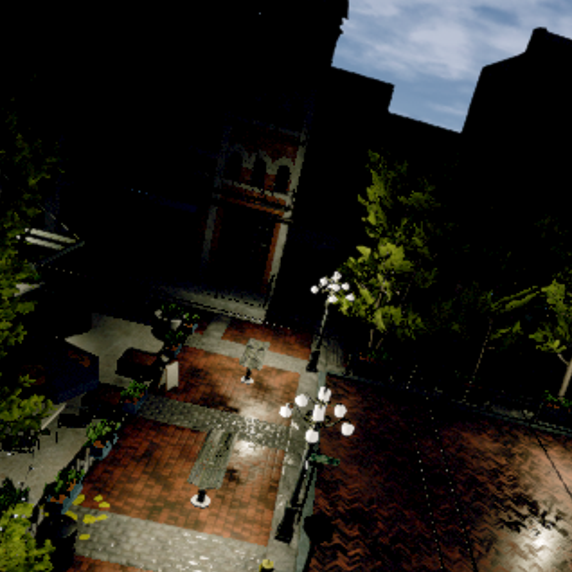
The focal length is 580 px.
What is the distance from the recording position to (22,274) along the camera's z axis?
620cm

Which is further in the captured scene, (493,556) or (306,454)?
(493,556)

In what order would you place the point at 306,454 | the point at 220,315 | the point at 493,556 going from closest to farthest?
1. the point at 306,454
2. the point at 493,556
3. the point at 220,315

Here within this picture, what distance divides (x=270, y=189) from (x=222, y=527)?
1553 centimetres

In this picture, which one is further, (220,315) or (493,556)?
(220,315)

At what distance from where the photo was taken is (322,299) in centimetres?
2760

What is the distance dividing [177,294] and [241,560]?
13994 millimetres

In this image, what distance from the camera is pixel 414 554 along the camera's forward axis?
488 inches

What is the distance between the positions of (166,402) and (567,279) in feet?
44.9

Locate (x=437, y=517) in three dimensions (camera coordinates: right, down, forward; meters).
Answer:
(3.93, 5.94, 13.91)

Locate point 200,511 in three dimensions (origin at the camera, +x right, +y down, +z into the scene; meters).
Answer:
(-1.83, 4.93, 12.28)

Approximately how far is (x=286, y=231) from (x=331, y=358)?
239 inches

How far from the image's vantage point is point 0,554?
6.38 m

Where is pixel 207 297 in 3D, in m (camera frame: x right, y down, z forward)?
(-3.02, 0.55, 23.60)

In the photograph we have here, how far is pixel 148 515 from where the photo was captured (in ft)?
39.0

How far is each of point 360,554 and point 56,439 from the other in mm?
7434

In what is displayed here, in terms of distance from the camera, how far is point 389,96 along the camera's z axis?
98.2 ft

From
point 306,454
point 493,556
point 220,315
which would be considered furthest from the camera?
point 220,315

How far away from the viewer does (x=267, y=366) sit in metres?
20.0

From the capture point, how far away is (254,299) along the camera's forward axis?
23.7 metres

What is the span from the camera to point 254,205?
24.8 metres

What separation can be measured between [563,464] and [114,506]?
14326 millimetres
